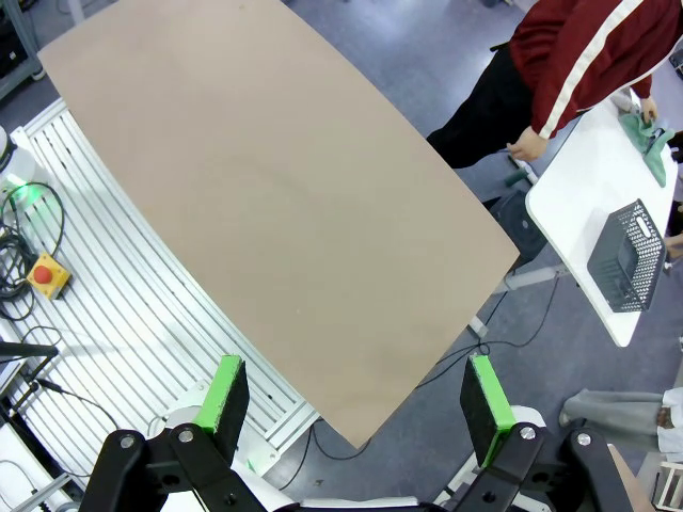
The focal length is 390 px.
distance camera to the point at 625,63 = 28 in
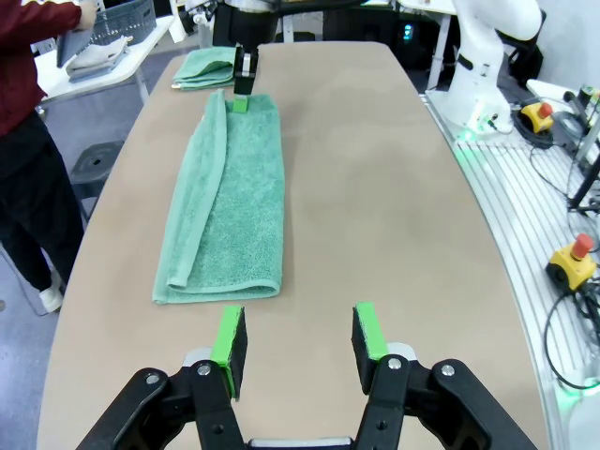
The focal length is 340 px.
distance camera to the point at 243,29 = 16 in
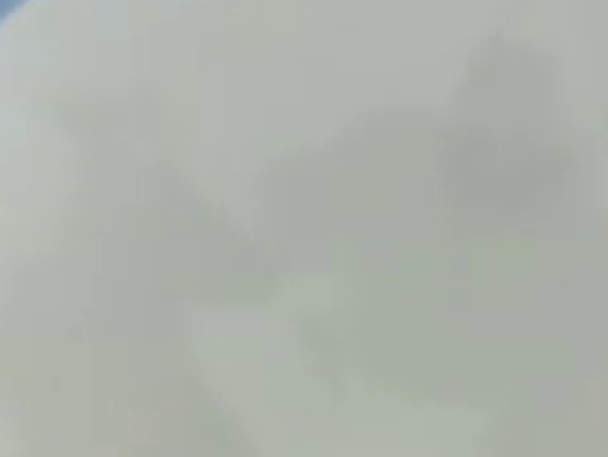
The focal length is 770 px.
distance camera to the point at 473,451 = 19 in
